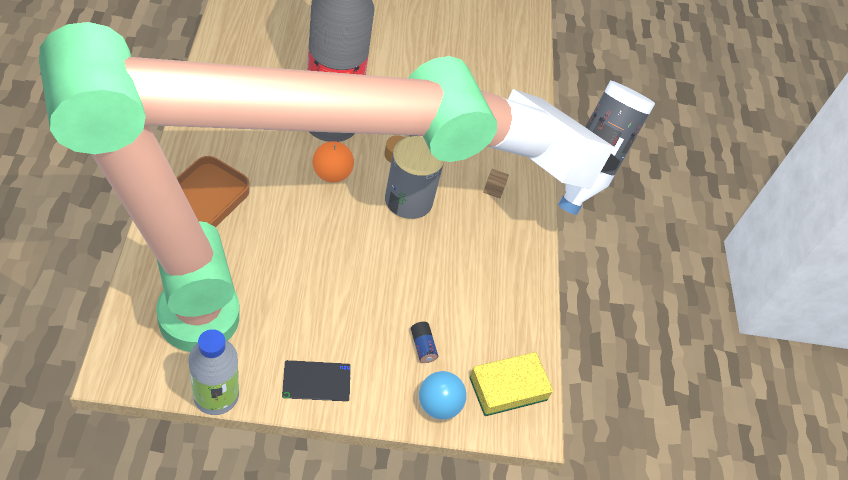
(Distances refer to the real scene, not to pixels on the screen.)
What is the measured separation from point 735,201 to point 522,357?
1496mm

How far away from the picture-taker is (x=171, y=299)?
1017mm

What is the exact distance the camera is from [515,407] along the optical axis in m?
1.14

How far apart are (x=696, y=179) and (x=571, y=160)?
1551mm

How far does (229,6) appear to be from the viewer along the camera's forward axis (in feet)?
4.99

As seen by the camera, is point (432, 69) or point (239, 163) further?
point (239, 163)

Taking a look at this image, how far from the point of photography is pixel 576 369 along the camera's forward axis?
2.03 m

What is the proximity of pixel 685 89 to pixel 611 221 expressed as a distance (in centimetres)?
63.0

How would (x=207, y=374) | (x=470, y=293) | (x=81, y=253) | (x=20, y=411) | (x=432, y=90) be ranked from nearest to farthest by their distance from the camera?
(x=432, y=90)
(x=207, y=374)
(x=470, y=293)
(x=20, y=411)
(x=81, y=253)

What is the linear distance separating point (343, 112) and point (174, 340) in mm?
415

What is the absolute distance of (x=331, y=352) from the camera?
1.15 m

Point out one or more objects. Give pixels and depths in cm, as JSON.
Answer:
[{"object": "bottle", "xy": [214, 373], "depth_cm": 99.9}, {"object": "battery", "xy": [424, 342], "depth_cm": 115.5}]

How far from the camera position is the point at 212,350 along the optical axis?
0.98 metres

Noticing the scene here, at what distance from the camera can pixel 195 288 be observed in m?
1.02

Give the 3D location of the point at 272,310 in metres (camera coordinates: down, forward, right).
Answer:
(0.095, 1.178, -0.205)

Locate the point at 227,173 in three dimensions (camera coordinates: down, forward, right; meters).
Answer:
(-0.099, 1.299, -0.293)

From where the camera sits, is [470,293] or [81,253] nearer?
[470,293]

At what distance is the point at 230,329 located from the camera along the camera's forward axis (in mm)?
1122
